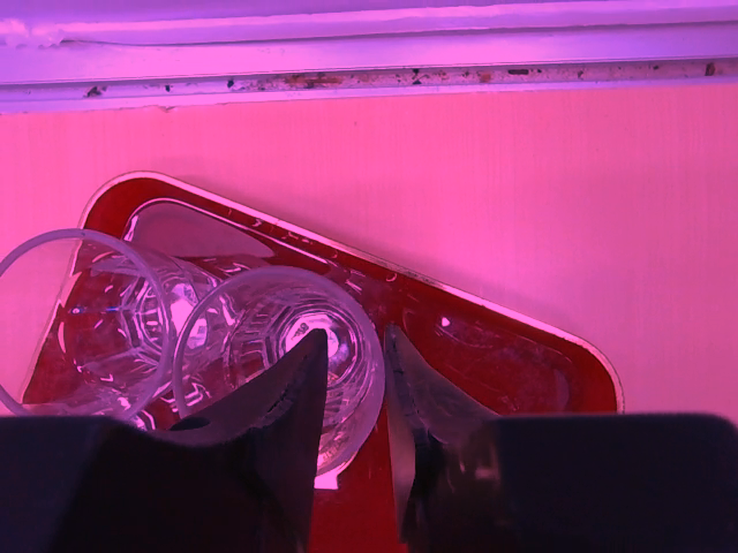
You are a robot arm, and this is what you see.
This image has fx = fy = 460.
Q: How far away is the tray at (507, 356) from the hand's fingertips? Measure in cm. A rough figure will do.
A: Roughly 8 cm.
